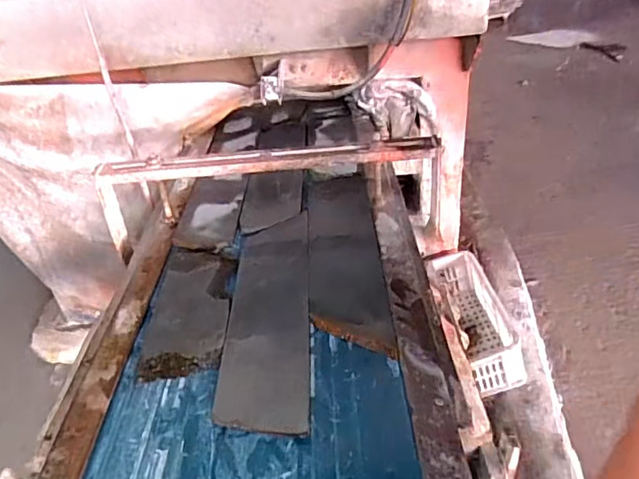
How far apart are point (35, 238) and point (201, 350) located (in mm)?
925

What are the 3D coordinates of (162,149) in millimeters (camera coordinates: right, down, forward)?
(-368, -211, 1184)

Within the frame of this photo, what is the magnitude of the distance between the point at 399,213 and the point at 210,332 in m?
0.388

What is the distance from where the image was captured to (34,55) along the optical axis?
3.226 feet

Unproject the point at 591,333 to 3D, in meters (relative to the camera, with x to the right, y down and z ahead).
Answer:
(0.750, 0.261, 1.393)

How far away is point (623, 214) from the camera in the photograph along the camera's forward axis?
1.786 meters

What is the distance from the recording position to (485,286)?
1259 mm

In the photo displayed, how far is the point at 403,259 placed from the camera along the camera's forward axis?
75.0 cm

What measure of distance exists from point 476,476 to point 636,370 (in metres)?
0.958

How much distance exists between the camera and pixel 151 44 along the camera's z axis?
98.3 cm

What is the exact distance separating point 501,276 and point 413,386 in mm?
992

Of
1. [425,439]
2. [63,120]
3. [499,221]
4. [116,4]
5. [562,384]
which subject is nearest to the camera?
[425,439]

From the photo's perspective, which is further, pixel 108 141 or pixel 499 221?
pixel 499 221

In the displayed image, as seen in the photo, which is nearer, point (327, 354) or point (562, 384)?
point (327, 354)

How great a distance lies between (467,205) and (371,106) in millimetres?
780

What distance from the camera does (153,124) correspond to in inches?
44.43

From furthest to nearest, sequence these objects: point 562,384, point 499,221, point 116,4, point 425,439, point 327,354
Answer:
point 499,221 → point 562,384 → point 116,4 → point 327,354 → point 425,439

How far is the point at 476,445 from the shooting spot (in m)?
0.563

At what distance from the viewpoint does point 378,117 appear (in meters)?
1.133

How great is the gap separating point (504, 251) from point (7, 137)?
4.444ft

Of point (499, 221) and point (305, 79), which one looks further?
point (499, 221)

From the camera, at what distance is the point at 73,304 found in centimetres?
146.4

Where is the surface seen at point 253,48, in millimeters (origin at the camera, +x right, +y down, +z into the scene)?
(-131, -380, 1005)
